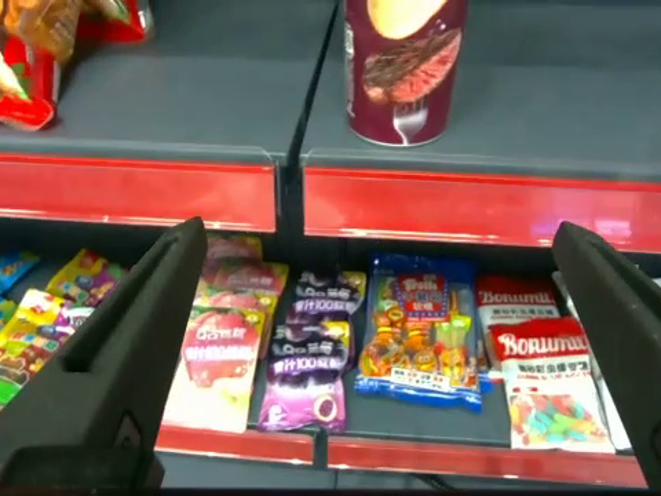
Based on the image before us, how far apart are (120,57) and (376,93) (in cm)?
24.6

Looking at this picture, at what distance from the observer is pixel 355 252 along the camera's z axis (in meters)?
0.72

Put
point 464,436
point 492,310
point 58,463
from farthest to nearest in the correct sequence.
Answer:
point 492,310, point 464,436, point 58,463

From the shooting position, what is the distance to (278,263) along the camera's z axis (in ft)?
2.37

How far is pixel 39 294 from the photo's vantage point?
68.1 cm

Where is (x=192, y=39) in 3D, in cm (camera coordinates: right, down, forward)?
(-11.9, -18.1, 39.9)

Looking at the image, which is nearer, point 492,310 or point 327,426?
point 327,426

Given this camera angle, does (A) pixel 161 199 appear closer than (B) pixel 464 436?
Yes

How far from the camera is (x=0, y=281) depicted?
72.1 cm

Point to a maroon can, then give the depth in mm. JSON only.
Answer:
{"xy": [406, 69], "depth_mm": 239}

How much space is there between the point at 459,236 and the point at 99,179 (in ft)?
0.73

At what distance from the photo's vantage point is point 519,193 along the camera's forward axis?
251 mm

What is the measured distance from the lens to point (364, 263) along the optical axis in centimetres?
71.7

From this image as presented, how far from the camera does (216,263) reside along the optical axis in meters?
0.73

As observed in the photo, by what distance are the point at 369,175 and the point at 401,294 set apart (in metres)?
0.41

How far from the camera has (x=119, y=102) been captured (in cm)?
32.3

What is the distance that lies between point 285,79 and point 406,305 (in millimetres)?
388

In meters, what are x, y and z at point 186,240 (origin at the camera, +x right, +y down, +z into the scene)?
(-0.036, -0.002, 0.116)
